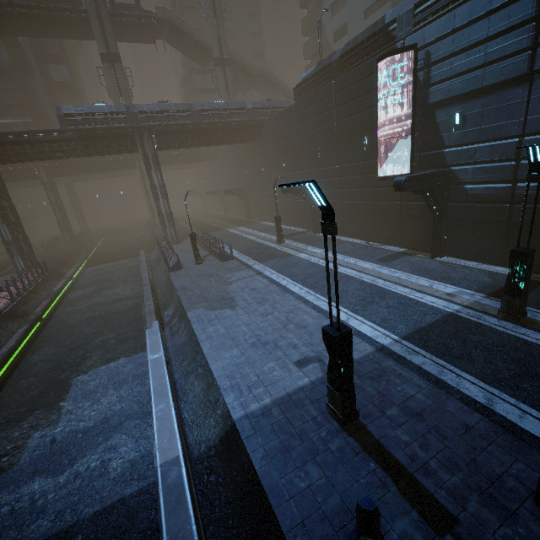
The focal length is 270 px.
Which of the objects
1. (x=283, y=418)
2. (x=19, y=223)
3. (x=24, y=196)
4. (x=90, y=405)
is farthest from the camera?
(x=24, y=196)

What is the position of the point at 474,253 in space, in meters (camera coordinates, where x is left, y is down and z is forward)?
(-11.09, -0.89, 14.63)

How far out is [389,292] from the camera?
41.4ft

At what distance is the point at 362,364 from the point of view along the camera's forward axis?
27.4ft

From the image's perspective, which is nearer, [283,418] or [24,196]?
[283,418]

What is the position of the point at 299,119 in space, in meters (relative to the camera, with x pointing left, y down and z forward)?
(-2.70, -13.95, 25.02)

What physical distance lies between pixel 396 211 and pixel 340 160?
22.4ft

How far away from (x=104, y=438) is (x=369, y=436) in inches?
310

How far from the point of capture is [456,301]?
433 inches

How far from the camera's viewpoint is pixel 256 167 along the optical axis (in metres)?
36.2

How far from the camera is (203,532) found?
558cm

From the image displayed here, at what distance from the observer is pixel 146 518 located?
6.13 metres

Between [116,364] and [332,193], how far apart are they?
65.6 feet

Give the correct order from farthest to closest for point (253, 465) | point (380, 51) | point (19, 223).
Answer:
point (19, 223) > point (380, 51) > point (253, 465)

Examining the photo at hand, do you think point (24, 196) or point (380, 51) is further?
point (24, 196)

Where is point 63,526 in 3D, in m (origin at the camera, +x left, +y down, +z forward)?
(4.74, 5.90, 6.20)

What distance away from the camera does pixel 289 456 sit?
5910 mm

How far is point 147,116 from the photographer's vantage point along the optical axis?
26.0 meters

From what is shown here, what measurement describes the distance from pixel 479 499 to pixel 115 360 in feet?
43.1

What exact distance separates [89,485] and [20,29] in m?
49.2

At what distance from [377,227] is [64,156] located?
28489 mm

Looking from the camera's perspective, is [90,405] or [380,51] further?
[380,51]

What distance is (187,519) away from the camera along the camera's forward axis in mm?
5371
